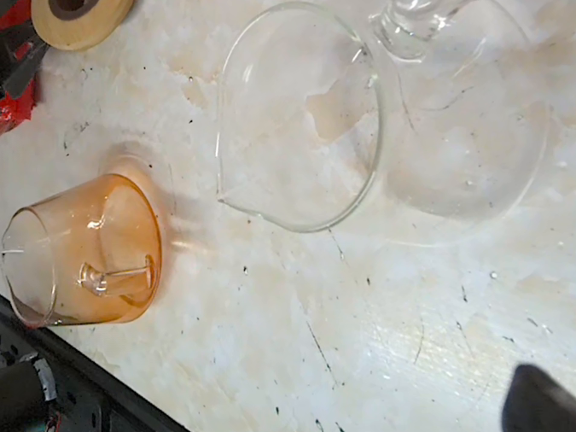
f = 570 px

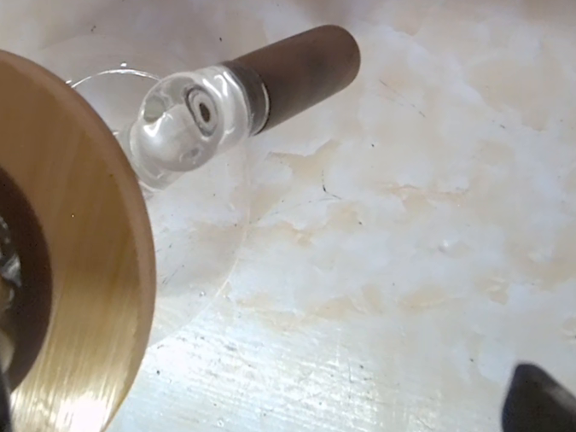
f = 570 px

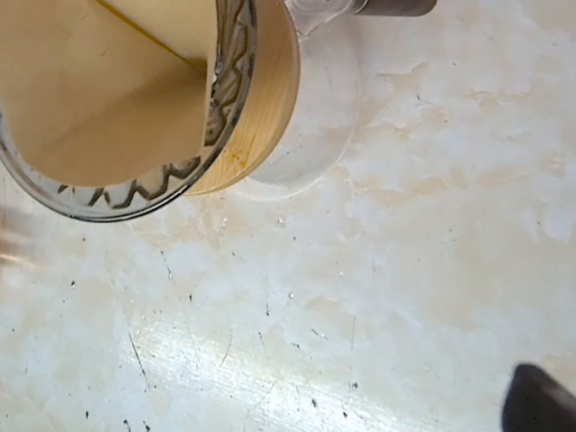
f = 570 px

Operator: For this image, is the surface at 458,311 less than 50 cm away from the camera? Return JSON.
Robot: {"result": true}
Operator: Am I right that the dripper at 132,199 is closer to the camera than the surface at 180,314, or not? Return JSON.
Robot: {"result": true}
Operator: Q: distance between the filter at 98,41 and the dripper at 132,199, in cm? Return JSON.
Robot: {"result_cm": 7.2}
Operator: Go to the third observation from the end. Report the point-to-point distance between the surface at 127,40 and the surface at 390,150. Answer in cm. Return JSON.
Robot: {"result_cm": 23.8}
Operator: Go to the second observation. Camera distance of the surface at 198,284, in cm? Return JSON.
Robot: {"result_cm": 25.4}
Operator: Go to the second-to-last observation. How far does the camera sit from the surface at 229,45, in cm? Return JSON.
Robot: {"result_cm": 23.0}
